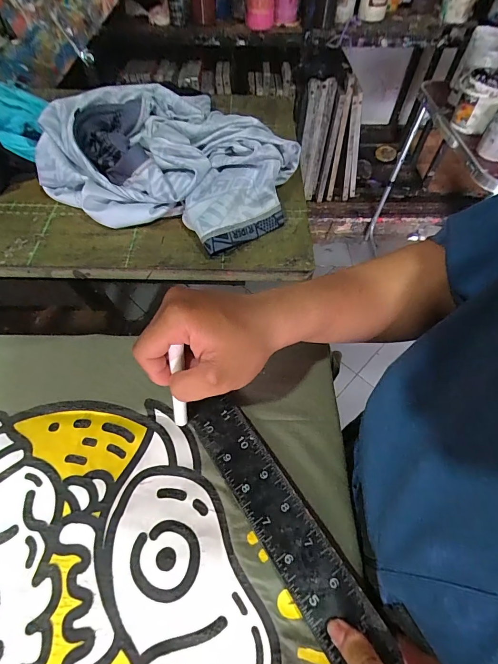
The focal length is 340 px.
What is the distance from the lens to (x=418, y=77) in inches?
83.35

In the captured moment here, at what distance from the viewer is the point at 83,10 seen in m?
1.095

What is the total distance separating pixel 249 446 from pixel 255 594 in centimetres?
8.9

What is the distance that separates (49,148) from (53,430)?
13.02 inches

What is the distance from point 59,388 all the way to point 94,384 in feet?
0.093

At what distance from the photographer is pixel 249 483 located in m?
0.245

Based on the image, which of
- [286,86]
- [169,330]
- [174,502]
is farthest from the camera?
[286,86]

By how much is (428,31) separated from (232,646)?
2.043 m

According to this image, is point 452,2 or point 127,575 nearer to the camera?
point 127,575

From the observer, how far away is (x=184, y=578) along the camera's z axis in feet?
0.712

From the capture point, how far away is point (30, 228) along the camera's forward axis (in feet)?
1.280

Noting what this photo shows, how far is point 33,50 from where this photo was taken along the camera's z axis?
3.912ft

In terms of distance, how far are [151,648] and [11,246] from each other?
15.10 inches

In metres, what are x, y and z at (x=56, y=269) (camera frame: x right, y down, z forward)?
(-0.205, -0.067, 0.365)

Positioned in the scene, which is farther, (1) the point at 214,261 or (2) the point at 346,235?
(2) the point at 346,235

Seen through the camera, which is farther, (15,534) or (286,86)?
(286,86)

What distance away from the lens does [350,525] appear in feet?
0.776

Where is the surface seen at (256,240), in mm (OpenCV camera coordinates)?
(8, -102, 385)

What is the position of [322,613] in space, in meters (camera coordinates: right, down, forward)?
(0.044, 0.168, 0.205)

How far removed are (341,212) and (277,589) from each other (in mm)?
1788

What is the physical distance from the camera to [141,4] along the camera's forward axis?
130.9 cm

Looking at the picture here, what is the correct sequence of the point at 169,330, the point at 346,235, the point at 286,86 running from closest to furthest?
the point at 169,330 → the point at 286,86 → the point at 346,235

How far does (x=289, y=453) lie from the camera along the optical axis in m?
0.263
